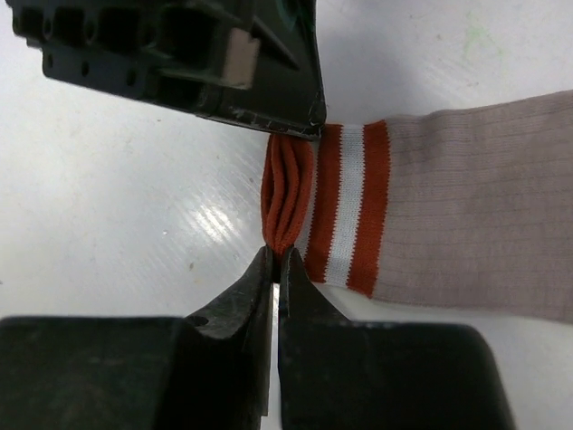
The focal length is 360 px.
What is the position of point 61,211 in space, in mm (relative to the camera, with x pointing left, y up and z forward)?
(128, 2, 203)

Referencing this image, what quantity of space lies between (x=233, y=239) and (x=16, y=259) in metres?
0.139

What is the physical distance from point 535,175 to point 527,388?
0.260ft

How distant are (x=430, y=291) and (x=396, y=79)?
0.092 meters

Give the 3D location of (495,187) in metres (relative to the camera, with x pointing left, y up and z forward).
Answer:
(-0.083, 0.011, 0.138)

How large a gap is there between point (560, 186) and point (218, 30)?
13.8 centimetres

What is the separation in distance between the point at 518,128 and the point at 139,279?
7.27 inches

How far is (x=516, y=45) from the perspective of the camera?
0.142 meters

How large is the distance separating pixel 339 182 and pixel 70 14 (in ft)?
0.351

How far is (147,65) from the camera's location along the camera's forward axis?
0.069m

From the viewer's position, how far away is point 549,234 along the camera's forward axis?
0.427ft

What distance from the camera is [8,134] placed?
224 millimetres

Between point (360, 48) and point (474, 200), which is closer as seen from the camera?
point (474, 200)

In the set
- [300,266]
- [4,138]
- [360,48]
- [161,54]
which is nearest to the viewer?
[161,54]

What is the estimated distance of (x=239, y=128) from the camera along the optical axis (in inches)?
6.92

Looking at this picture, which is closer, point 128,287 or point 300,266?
point 300,266

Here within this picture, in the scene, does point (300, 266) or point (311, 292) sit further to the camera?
point (300, 266)

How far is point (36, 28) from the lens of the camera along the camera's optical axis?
0.298 feet

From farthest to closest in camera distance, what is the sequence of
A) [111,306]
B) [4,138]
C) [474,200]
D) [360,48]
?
[4,138]
[111,306]
[360,48]
[474,200]

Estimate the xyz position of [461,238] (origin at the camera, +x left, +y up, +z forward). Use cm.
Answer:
(-6.9, -0.9, 13.9)

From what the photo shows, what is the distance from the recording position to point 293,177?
151 mm

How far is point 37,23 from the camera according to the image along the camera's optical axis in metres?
0.090

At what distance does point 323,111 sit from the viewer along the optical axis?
147 mm
